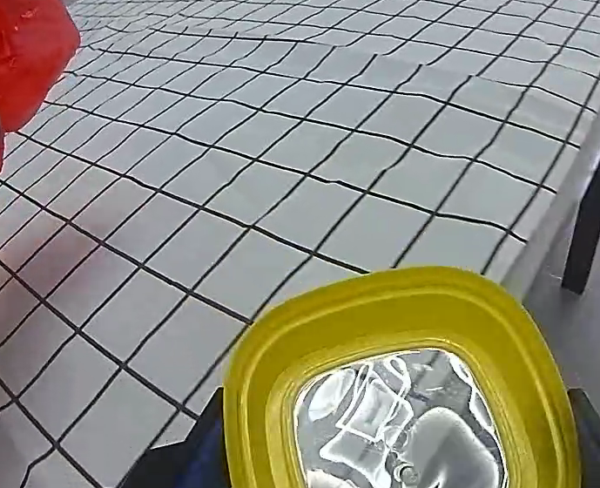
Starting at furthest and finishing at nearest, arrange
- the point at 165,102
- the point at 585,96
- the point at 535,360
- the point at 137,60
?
1. the point at 137,60
2. the point at 165,102
3. the point at 585,96
4. the point at 535,360

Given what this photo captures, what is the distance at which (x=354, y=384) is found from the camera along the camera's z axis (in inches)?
4.87

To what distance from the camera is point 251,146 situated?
0.326 metres

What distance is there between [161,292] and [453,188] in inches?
6.01

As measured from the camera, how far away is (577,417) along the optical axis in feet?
0.303

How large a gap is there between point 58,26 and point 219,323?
0.478 ft

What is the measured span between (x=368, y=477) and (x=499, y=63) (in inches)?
13.00

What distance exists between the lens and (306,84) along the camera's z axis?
0.372m

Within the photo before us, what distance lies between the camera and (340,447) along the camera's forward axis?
116mm

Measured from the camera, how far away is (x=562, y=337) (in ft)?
3.314

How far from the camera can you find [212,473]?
0.094 m

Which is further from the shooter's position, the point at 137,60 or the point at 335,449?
the point at 137,60

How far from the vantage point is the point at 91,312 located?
25.2 cm

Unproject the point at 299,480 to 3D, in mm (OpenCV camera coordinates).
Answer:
(-1, 47, 101)

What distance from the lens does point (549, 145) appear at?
0.275m

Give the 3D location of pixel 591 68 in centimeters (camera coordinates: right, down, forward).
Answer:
(20.7, -13.3, 33.5)

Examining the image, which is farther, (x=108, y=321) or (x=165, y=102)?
(x=165, y=102)

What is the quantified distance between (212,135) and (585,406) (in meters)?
0.295

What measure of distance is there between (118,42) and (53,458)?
1.545 feet

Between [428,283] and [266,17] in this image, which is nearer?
[428,283]

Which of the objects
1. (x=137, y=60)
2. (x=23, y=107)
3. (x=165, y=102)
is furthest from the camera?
(x=137, y=60)

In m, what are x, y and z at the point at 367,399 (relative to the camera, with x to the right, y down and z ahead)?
(0.015, 0.037, 0.122)

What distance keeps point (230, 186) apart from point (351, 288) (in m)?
0.190
